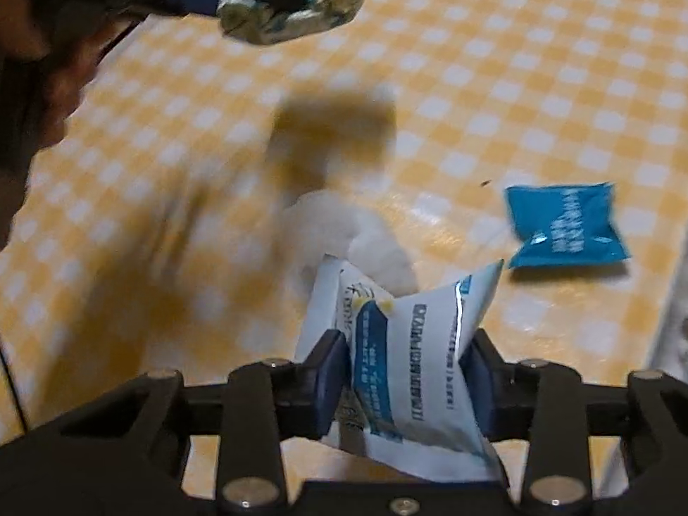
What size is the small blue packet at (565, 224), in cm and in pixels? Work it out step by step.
Actual span ≈ 5.6 cm
Opposite edges: (513, 227), (612, 223)
Span in the image = sqrt((612 - 513)^2 + (227 - 223)^2) = 99 px
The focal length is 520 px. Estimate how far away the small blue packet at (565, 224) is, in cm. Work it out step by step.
Depth = focal length * actual span / span in the image = 520 * 5.6 / 99 = 29.4 cm
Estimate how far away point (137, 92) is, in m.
0.42
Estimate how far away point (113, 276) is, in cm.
30.2
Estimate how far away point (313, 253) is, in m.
0.26
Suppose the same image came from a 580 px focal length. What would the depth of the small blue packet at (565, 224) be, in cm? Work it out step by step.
Depth = focal length * actual span / span in the image = 580 * 5.6 / 99 = 32.8 cm
